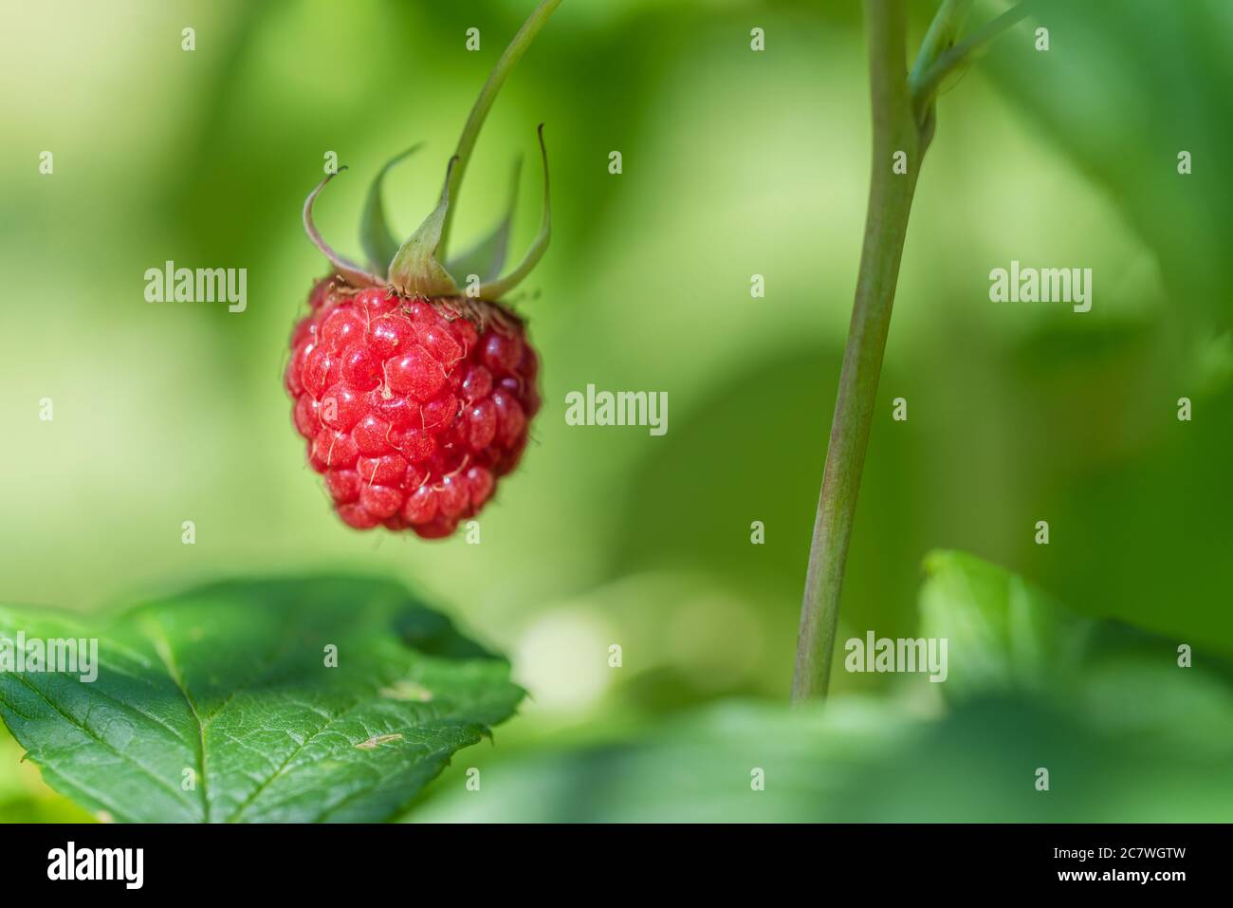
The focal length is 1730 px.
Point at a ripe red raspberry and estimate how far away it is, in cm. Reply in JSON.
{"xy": [410, 402], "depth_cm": 12.3}
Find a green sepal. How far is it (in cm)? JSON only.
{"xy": [535, 245], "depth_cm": 11.8}
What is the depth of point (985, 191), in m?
0.176
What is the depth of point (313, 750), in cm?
11.0
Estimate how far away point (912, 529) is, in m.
0.179
